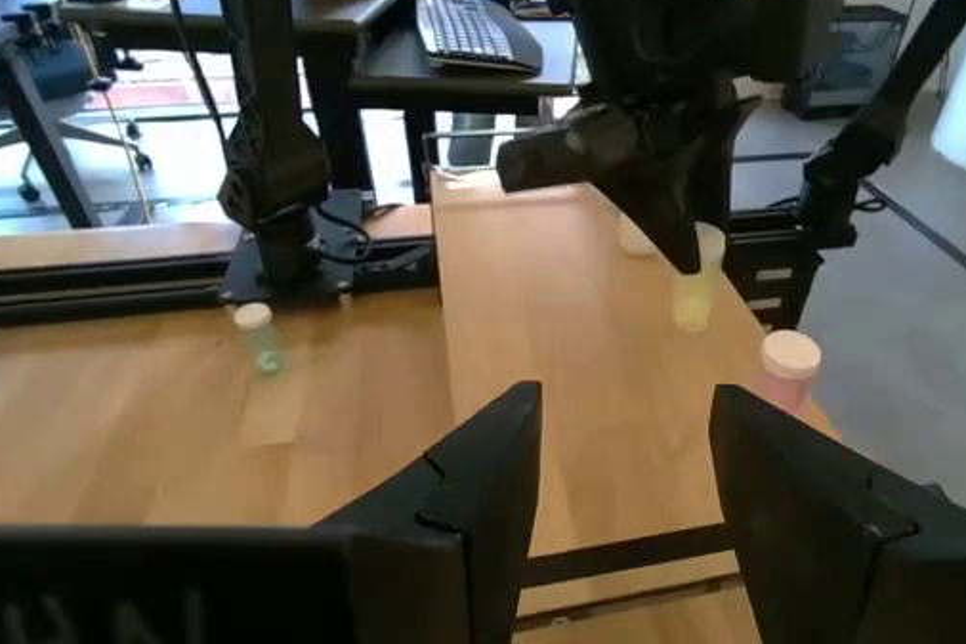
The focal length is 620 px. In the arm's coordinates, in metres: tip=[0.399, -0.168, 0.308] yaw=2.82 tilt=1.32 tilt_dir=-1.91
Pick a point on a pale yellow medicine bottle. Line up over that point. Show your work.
Pale yellow medicine bottle: at (697, 285)
Going straight down, the gripper lands: below the picture
Error right in the picture ≈ 0.068 m
Error up in the picture ≈ 0.221 m
Picture right, in the arm's axes = (cos(yaw), sin(yaw)) = (cos(2.82), sin(2.82)) = (-0.949, 0.316)
Picture up, in the arm's axes = (-sin(yaw), cos(yaw)) = (-0.316, -0.949)
Move = error right × picture right + error up × picture up = 0.068 × (-0.949, 0.316) + 0.221 × (-0.316, -0.949) = (-0.134, -0.188) m
Target = tip + move = (0.399, -0.168) + (-0.134, -0.188) = (0.265, -0.356) m
Distance to move = √((-0.134)² + (-0.188)²) = 0.231 m
Lined up before the move (within 0.02 m)? 0.231 ≥ 0.02, so no
